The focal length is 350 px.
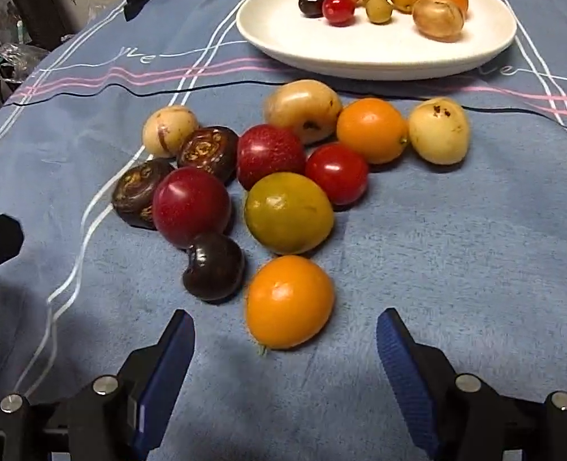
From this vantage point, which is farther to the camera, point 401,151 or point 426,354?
point 401,151

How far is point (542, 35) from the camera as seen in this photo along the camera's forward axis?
0.228m

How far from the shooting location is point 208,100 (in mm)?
262

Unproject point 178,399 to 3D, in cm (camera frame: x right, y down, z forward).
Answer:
(-4.8, 7.7, 13.9)

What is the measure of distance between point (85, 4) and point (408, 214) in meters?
1.753

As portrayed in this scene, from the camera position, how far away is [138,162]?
241 mm

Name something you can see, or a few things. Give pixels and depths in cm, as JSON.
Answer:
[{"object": "white plate", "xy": [292, 33], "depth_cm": 28.8}, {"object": "blue tablecloth", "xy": [490, 253], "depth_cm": 14.7}]

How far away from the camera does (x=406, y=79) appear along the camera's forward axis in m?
0.207

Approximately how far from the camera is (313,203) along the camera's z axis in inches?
5.95

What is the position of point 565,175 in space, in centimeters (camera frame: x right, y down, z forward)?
(16.9, -3.3, 15.6)

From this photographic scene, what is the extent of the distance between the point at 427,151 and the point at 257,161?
90 millimetres

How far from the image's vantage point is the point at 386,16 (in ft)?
0.871

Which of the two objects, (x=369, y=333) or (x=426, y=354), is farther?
(x=369, y=333)

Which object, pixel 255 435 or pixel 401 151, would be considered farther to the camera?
pixel 401 151

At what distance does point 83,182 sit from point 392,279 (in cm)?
22.4

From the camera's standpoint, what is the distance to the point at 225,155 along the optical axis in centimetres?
19.9

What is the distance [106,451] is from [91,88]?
1.270 ft

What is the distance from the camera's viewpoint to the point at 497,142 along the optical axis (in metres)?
0.179
